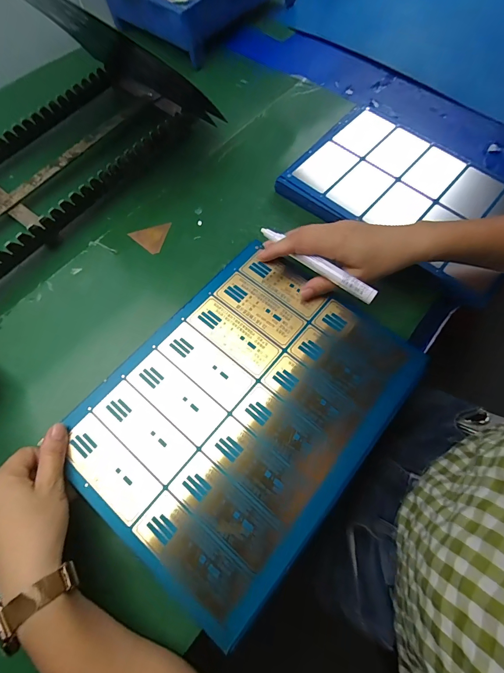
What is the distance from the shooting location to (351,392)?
0.322 meters

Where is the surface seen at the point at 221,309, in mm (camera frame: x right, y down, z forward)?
(-33, -29, 358)

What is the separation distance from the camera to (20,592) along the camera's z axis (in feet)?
0.722

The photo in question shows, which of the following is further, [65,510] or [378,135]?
[378,135]

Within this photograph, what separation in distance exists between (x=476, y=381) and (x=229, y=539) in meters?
0.608

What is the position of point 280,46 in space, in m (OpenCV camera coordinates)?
(0.050, -0.505, 0.586)

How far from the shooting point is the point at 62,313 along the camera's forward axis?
39.7 cm

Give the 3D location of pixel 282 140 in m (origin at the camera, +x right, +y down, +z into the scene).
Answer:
(0.046, -0.301, 0.516)

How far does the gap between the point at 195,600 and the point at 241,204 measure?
1.398ft

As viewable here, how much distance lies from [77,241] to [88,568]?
353 mm

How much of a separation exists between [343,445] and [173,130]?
1.456ft

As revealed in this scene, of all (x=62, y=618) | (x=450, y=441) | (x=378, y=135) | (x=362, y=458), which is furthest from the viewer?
(x=378, y=135)

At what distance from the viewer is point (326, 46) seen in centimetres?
58.1

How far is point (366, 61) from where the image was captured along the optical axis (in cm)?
55.5

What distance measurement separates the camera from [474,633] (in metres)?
0.186

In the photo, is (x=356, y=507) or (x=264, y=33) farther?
(x=264, y=33)

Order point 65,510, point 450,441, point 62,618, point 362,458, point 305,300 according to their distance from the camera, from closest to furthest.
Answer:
point 62,618, point 65,510, point 362,458, point 305,300, point 450,441

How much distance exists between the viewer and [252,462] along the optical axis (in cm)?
29.7

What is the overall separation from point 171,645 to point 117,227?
1.399 ft

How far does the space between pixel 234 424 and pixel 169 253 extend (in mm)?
231

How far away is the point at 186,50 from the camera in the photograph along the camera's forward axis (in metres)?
0.542

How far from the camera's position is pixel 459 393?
677 millimetres
